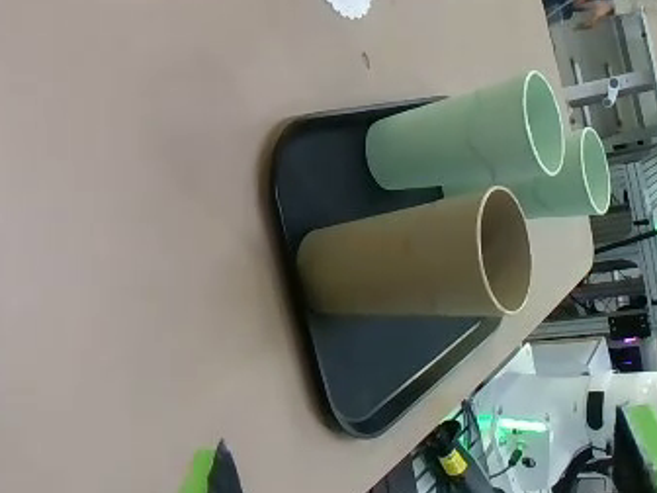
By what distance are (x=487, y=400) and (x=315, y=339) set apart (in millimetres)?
588

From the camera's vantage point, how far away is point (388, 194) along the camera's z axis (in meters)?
0.64

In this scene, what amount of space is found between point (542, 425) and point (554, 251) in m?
0.27

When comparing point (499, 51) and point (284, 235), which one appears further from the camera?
point (499, 51)

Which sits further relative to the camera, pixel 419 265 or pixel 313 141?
pixel 313 141

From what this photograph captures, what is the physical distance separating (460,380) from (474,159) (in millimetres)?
259

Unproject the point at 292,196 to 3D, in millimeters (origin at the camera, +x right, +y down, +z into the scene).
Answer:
(-28, -37, 538)

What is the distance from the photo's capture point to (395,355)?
626mm

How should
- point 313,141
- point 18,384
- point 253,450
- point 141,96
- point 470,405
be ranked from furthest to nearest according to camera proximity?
point 470,405 → point 313,141 → point 253,450 → point 141,96 → point 18,384

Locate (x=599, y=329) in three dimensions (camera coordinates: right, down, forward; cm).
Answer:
(103.5, 33.9, 260.2)

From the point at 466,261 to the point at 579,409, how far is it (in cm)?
67.2

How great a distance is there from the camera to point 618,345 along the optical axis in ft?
8.78

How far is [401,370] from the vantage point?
0.63 m

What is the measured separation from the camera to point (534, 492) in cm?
115.0

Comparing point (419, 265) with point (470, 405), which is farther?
point (470, 405)

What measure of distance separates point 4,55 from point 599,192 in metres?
0.56

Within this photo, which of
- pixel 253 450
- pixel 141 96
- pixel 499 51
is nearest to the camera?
pixel 141 96

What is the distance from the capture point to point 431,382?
25.38 inches

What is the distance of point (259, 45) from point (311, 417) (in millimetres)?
284

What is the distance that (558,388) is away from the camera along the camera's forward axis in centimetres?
102.8

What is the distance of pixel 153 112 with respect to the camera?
0.44 m

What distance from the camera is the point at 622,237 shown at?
2435 mm

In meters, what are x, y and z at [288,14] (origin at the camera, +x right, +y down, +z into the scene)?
(-0.036, -0.186, 0.556)
